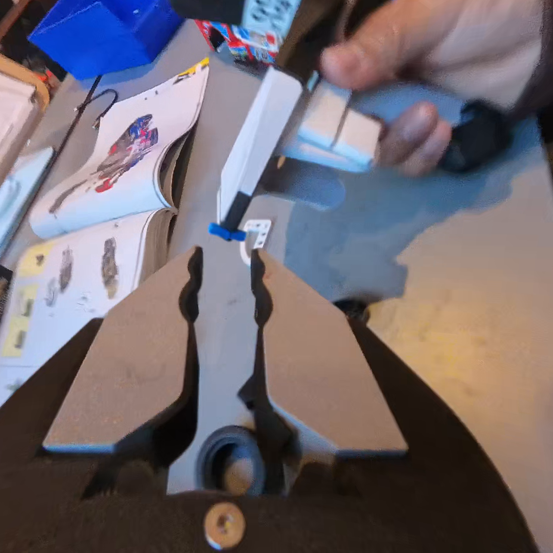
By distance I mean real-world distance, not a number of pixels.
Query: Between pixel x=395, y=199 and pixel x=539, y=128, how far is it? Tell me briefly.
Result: Just about 82 millimetres.
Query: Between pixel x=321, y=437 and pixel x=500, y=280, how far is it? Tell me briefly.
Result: Just about 167 millimetres.
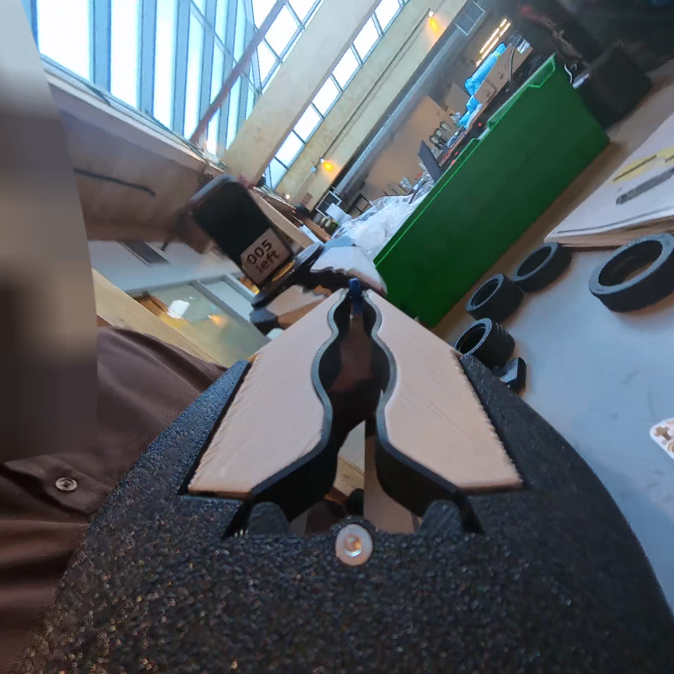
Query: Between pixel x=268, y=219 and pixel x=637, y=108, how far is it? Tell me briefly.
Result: Just about 394 millimetres.
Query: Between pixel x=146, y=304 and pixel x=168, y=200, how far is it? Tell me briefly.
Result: Just about 1845 millimetres.
